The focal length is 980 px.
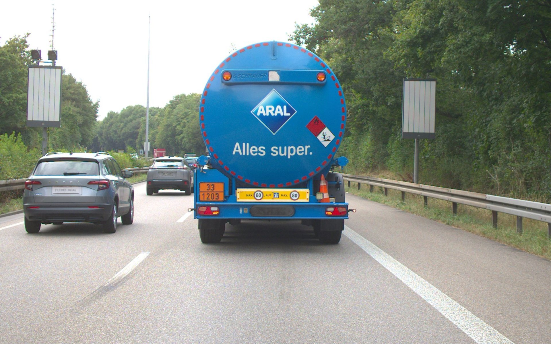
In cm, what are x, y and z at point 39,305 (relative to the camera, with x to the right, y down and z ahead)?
(-233, 136, 978)

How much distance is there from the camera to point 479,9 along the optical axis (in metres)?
22.6

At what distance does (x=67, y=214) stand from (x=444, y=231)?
7.90 m

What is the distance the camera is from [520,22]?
22616mm

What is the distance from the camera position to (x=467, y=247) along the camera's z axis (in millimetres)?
16789

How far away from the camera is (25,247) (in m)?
16.3

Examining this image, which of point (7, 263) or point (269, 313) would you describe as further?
point (7, 263)

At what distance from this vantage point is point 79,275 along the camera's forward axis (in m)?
12.3

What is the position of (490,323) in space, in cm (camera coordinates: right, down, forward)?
(196, 140, 892)

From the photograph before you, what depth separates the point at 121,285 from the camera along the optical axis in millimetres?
11360

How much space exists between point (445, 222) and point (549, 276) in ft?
35.6

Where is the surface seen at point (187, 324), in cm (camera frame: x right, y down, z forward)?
(-77, 139, 882)

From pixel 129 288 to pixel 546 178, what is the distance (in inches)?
827

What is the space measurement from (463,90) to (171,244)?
2752cm

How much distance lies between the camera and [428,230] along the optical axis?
67.5 ft

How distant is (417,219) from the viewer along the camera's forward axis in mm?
24840

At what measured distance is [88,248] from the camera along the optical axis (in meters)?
16.2

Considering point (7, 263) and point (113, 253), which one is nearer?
point (7, 263)

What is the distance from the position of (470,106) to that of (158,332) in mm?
35667

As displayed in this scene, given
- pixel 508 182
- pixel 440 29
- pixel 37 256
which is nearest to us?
pixel 37 256

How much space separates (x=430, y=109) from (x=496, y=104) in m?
2.94

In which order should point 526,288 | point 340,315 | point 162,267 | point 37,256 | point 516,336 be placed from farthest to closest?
point 37,256
point 162,267
point 526,288
point 340,315
point 516,336

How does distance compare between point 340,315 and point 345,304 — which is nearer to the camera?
point 340,315
